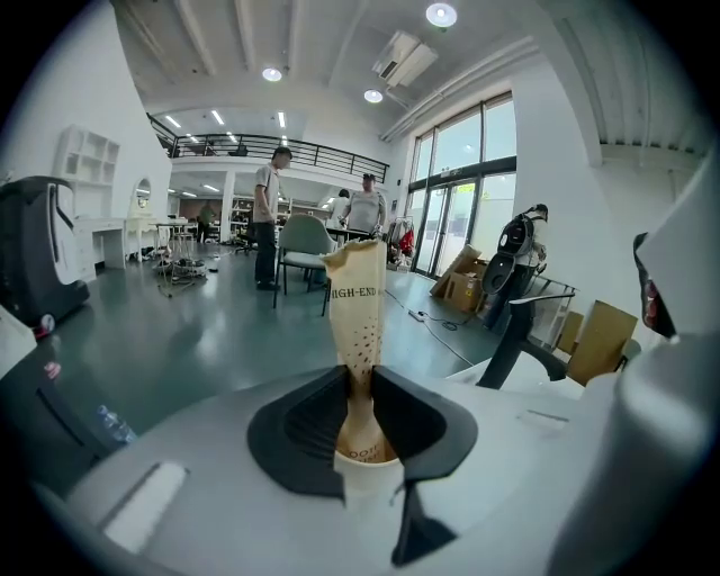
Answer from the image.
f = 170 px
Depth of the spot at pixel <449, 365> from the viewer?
1015 mm
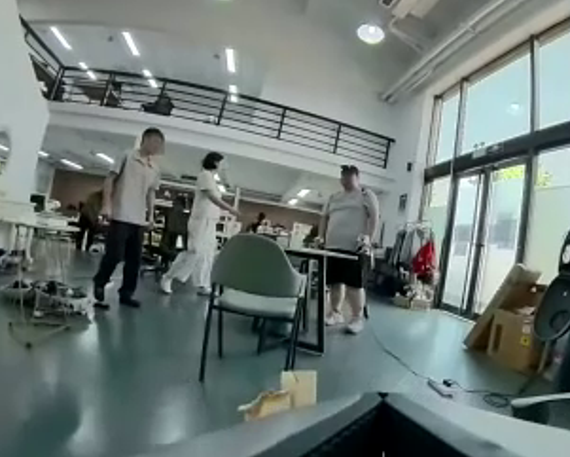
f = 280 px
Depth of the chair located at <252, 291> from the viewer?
1380 mm
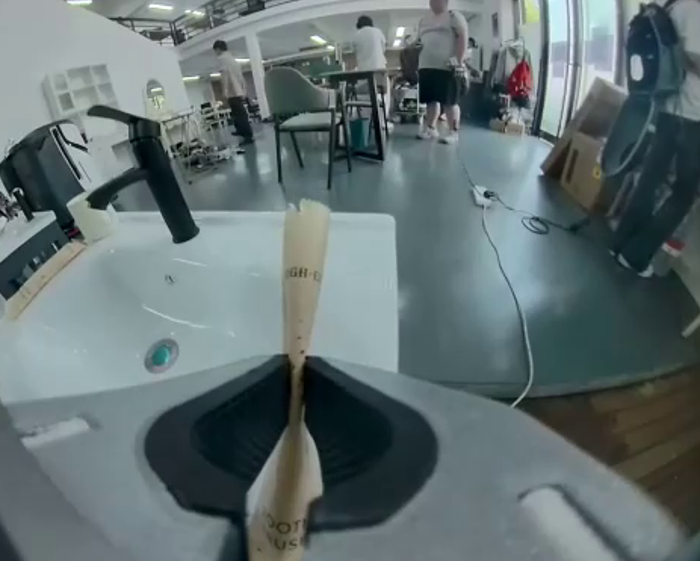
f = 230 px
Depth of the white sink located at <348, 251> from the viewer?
253 mm
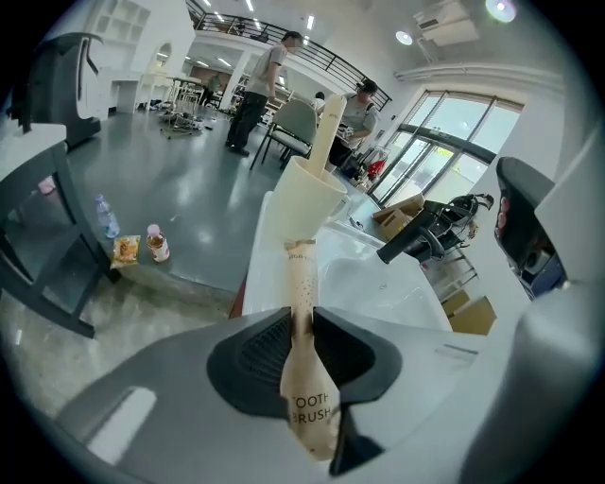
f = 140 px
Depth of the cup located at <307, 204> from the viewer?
159 mm
